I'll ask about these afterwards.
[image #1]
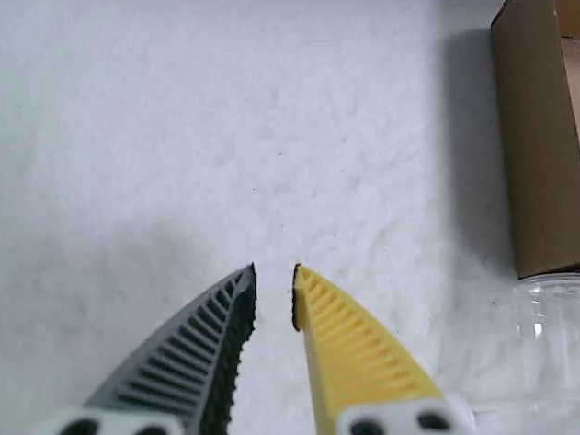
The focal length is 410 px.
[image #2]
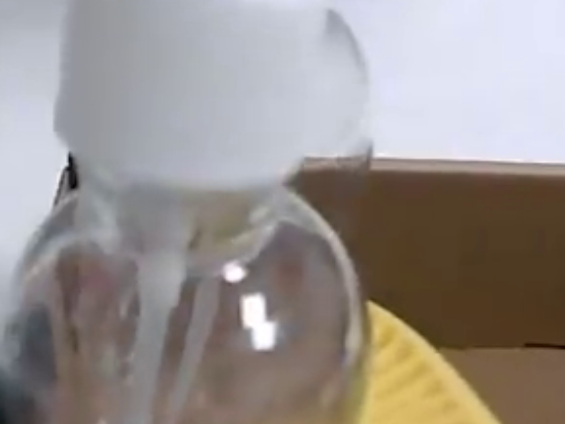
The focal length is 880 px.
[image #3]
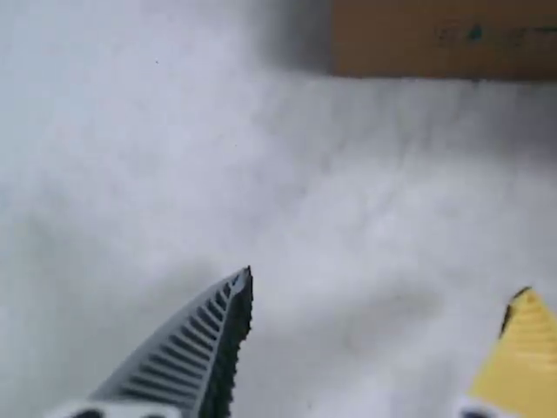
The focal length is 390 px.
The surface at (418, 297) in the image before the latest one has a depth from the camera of 0.202 m.
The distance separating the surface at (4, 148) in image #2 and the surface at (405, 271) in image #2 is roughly 0.117 m.
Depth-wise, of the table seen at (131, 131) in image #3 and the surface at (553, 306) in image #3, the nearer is the surface at (553, 306) in image #3.
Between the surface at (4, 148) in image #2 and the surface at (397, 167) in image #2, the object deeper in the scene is the surface at (4, 148) in image #2.
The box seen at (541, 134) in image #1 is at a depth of 0.197 m.
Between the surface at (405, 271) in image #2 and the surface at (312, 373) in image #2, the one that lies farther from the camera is the surface at (405, 271) in image #2.
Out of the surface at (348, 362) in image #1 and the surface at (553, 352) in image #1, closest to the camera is the surface at (348, 362) in image #1.
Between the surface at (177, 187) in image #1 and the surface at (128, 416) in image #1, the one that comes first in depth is the surface at (128, 416) in image #1.
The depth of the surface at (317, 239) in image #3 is 0.160 m.
